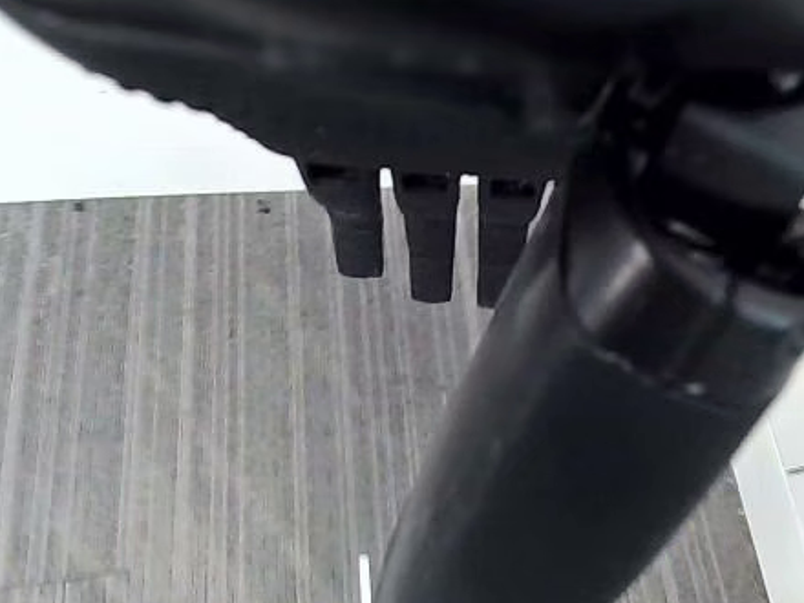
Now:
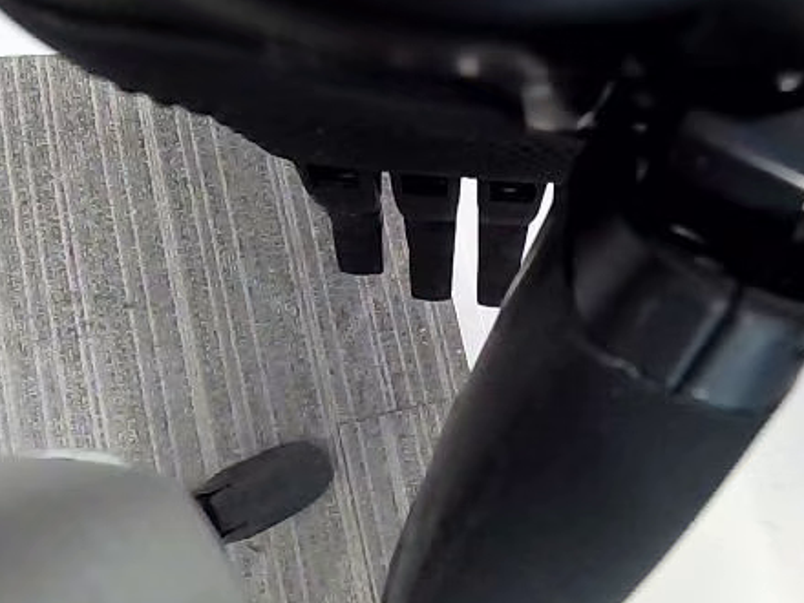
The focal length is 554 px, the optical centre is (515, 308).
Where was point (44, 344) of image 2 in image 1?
[376, 418]
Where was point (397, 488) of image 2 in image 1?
[662, 588]
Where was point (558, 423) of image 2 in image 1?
on the gripper
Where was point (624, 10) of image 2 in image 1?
on the gripper
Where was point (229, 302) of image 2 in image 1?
hidden
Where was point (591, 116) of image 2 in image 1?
on the gripper
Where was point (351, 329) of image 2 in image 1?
hidden
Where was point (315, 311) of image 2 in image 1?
hidden
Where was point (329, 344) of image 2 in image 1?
hidden
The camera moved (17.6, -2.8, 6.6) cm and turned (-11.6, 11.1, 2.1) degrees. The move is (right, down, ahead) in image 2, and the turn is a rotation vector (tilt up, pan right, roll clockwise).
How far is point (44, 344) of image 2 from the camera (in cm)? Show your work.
Match in image 1: (376, 418)
Lens distortion: small
With the camera's turn undone = (376, 418) rotated by (11.6, -11.1, -2.1) degrees = (261, 315)
Shift in x = 261 − 44 = 217 px
Pixels from centre = 261 − 515 = -254 px
Depth = (focal length × move right − pixels from centre × move ahead) ÷ shift = (554 × 17.6 − (-254) × 6.6) ÷ 217 = (9750.4 − (-1676.4)) ÷ 217 = 11426.8 ÷ 217 = 52.7 cm
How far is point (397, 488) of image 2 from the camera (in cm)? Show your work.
Match in image 1: (662, 588)
Lens distortion: small
With the camera's turn undone = (662, 588) rotated by (11.6, -11.1, -2.1) degrees = (552, 449)
Shift in x = 552 − 397 = 155 px
Pixels from centre = 552 − 515 = 37 px
Depth = (focal length × move right − pixels from centre × move ahead) ÷ shift = (554 × 17.6 − 37 × 6.6) ÷ 155 = (9750.4 − 244.2) ÷ 155 = 9506.2 ÷ 155 = 61.3 cm
